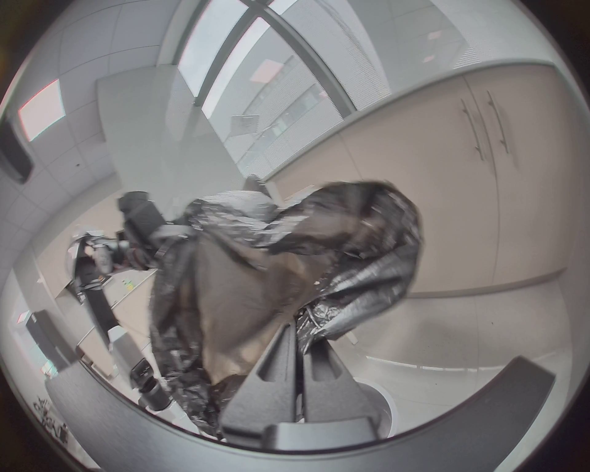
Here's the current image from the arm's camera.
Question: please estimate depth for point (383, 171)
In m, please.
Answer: 0.397 m

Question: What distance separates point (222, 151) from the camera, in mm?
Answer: 1429 mm

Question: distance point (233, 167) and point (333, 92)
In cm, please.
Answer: 119.3 cm

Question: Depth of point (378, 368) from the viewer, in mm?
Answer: 459 mm

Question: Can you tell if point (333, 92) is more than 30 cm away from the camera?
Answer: yes

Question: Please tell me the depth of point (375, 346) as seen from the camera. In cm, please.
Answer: 54.7 cm

